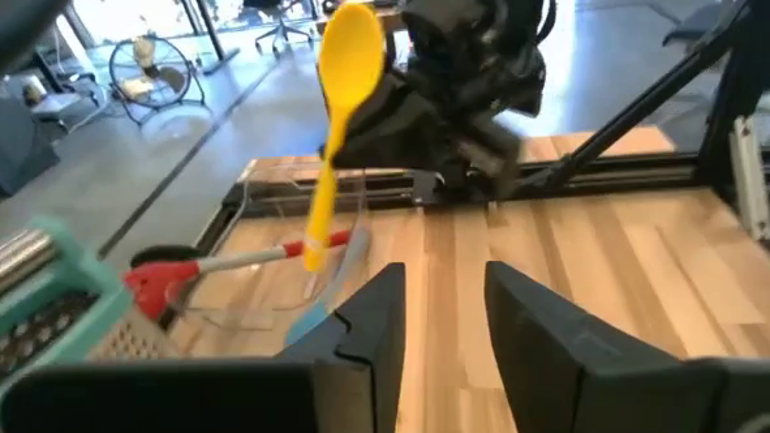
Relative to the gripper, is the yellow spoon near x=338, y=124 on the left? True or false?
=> true
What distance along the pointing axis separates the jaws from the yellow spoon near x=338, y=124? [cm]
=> 19.7
